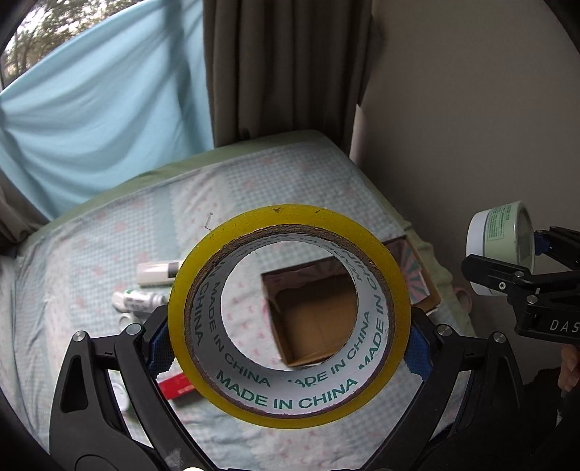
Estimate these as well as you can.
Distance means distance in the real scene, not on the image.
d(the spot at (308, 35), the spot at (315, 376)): 0.84 m
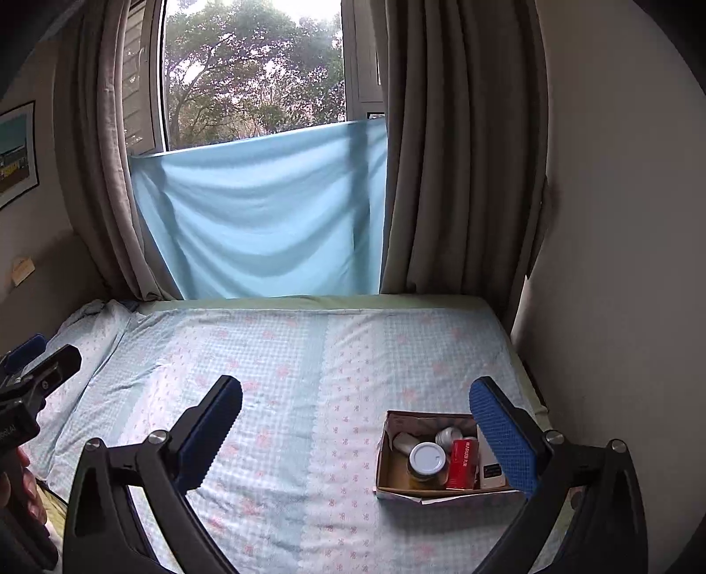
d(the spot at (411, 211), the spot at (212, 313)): 0.82 m
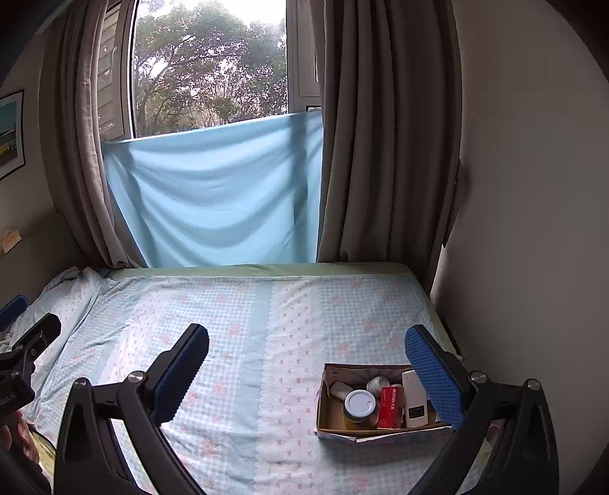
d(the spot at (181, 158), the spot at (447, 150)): 1.18 m
